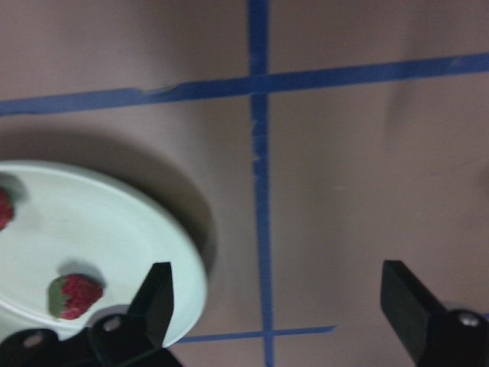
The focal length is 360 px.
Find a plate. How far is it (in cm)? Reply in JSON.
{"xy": [80, 221], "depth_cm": 22.9}
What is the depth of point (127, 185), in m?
0.198
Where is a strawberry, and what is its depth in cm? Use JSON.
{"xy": [72, 292], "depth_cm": 25.2}
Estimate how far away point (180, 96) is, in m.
0.186
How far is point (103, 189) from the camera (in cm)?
20.3
